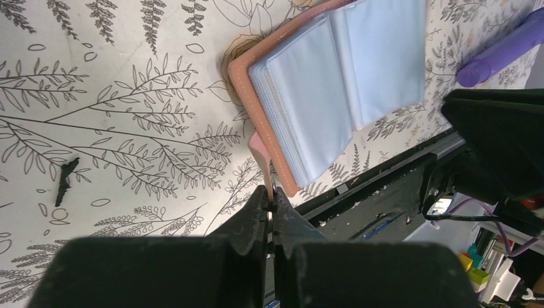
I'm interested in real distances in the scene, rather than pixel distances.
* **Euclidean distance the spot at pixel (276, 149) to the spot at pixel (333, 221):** 13.3 centimetres
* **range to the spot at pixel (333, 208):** 26.8 centimetres
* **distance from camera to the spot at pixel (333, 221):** 27.1 centimetres
